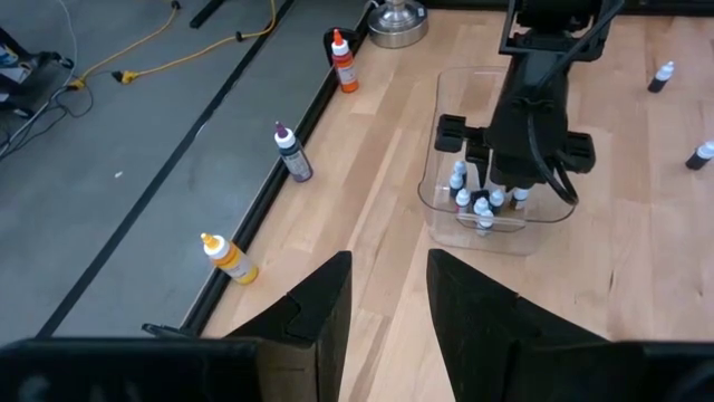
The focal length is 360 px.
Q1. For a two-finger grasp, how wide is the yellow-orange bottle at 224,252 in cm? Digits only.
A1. 3.4

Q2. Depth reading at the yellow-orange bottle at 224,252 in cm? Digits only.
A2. 44.7

